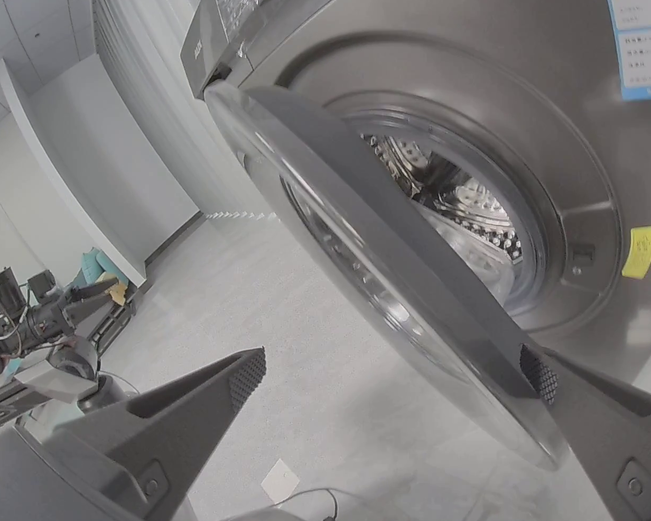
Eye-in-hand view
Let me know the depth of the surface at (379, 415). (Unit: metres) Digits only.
0.653
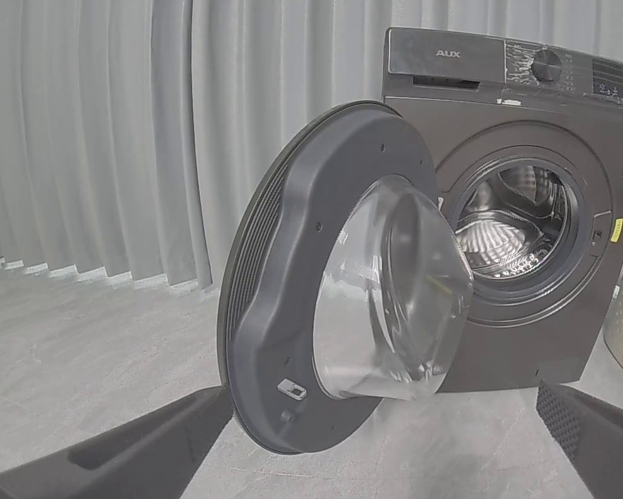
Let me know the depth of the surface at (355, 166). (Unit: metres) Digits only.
0.306
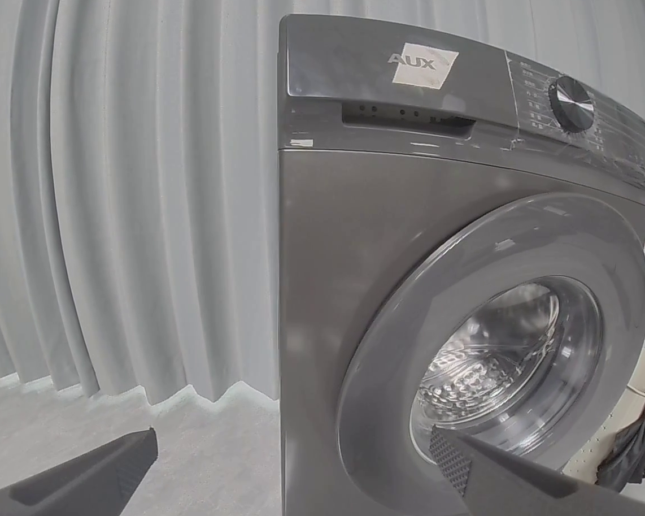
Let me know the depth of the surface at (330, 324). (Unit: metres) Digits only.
0.281
